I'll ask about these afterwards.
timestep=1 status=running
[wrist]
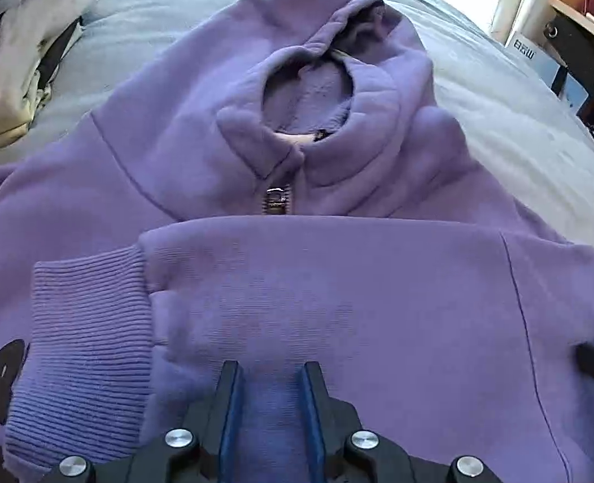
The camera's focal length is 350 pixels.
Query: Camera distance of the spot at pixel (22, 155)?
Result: 6.3 inches.
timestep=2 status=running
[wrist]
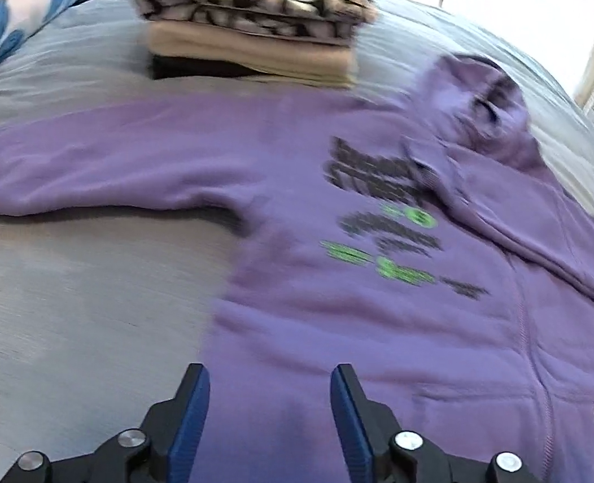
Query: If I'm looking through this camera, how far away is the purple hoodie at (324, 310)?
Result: That's 8.4 inches.
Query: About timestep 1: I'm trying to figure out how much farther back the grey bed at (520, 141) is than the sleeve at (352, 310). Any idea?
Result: 7.4 inches, approximately.
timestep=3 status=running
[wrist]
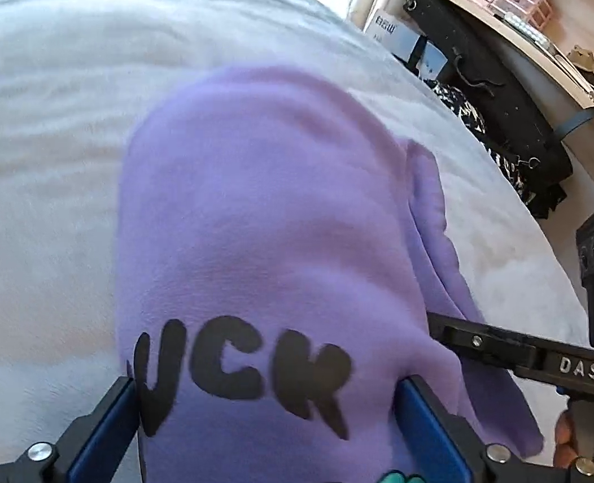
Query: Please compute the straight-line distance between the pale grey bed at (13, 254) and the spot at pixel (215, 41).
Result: Best guess: 16.3 inches.
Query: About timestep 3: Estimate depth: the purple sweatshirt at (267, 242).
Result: Its depth is about 4.4 inches.
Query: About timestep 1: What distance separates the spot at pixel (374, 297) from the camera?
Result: It's roughly 5.5 inches from the lens.
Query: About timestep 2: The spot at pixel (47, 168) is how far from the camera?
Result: Its depth is about 9.3 inches.
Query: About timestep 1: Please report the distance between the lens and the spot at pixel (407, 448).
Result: Roughly 4.3 inches.
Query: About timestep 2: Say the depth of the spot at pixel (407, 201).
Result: It's about 11.9 inches away.
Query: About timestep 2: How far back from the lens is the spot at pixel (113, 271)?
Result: About 8.2 inches.
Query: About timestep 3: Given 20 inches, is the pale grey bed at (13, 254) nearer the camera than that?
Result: Yep.
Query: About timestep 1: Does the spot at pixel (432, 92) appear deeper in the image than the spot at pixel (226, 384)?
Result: Yep.
